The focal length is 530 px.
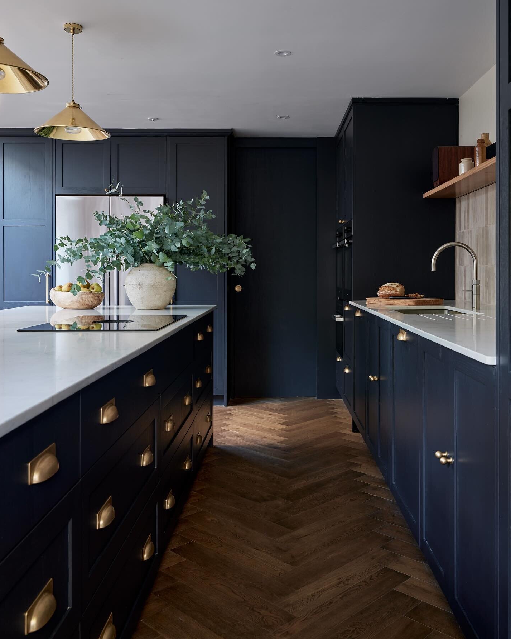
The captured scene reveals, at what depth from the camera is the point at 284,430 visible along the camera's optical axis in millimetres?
3861

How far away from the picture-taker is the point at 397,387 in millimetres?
2255

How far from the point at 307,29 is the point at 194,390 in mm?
1947

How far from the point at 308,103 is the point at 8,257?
2867 mm

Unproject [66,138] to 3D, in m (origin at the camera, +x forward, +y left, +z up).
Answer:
(2.75, 0.99, 0.94)

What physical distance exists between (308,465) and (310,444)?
1.40 feet

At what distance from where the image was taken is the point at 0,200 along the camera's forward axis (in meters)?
4.61

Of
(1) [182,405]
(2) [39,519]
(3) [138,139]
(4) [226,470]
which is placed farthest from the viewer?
(3) [138,139]

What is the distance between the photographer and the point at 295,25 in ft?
8.82

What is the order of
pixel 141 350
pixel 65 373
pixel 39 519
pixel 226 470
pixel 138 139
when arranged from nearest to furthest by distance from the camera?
pixel 39 519 < pixel 65 373 < pixel 141 350 < pixel 226 470 < pixel 138 139

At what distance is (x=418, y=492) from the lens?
6.24 ft

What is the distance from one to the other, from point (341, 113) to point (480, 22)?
153cm

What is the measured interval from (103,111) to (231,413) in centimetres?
260

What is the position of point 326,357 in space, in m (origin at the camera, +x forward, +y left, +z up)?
(4.87, -0.66, -0.35)

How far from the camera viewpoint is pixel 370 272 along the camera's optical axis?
3.78 m

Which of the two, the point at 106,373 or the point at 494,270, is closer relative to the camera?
the point at 106,373

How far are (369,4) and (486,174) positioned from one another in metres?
1.05

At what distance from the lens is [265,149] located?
4.93 meters

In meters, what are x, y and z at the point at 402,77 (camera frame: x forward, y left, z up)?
(3.34, -0.93, 1.53)

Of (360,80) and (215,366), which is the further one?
(215,366)

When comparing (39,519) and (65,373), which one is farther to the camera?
(65,373)

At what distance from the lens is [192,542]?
214cm

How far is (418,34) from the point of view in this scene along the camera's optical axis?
2780 mm
